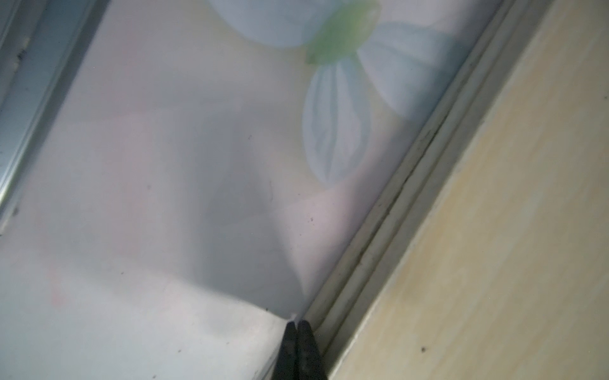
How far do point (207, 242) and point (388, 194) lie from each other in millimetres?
80

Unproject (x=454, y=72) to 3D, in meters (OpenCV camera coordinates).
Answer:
(0.068, -0.053, 0.092)

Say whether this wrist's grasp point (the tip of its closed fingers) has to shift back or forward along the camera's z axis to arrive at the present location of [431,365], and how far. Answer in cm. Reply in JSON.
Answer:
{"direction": "forward", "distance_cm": 1.8}

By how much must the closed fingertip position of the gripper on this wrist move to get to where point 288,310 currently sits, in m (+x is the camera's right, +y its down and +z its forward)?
(-0.005, -0.003, 0.006)

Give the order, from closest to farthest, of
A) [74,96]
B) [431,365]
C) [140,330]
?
[74,96] → [140,330] → [431,365]

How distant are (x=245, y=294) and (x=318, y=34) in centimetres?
10.2

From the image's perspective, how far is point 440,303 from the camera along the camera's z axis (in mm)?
105

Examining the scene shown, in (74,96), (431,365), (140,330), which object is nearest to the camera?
(74,96)

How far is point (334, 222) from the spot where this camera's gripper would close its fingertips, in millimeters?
45

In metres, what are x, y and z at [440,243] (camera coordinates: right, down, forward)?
(0.066, 0.017, 0.098)

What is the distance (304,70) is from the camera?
80mm

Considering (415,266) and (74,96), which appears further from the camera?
(415,266)

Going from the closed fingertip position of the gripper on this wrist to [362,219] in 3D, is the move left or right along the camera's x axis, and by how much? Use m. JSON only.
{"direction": "right", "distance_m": 0.030}

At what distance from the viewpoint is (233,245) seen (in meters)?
0.089

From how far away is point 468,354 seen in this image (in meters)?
0.117

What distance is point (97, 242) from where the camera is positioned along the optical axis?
0.259 feet

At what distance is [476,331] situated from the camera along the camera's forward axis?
113 mm

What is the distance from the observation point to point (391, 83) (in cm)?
8.7

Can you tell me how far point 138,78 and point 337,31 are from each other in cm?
7.1

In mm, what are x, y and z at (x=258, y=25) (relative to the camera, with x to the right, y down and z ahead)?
(-14, -58, 74)

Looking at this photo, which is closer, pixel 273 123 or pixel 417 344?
pixel 273 123

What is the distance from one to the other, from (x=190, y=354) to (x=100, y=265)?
5.2 centimetres

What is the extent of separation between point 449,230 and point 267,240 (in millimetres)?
83

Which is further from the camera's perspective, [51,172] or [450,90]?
[450,90]

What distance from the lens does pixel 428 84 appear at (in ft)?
0.297

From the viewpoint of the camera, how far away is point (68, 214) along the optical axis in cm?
7.5
